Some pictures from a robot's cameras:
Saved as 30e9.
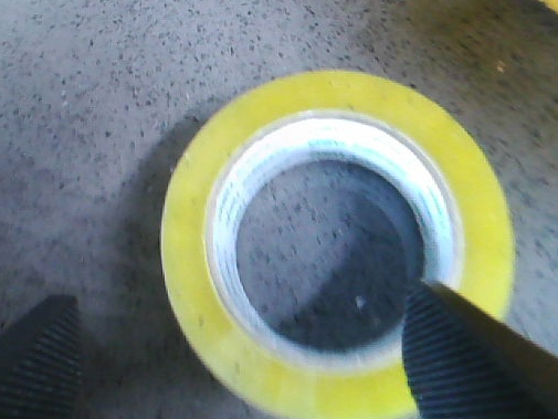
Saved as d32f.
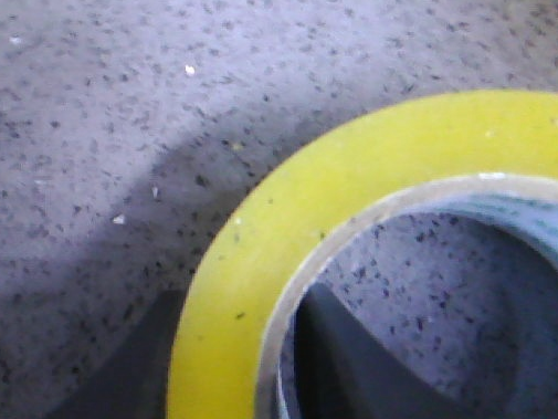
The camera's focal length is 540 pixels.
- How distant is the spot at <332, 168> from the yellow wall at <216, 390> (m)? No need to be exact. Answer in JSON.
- {"answer_m": 0.04}
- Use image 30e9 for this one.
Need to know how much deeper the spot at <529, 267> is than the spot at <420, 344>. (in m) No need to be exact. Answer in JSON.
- {"answer_m": 0.11}
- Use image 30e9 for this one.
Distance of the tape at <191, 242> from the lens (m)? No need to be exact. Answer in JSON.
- {"answer_m": 0.19}
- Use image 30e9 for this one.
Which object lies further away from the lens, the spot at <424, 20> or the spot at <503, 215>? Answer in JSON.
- {"answer": "spot at <424, 20>"}
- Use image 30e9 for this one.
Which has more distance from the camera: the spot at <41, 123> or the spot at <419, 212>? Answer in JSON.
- {"answer": "spot at <41, 123>"}
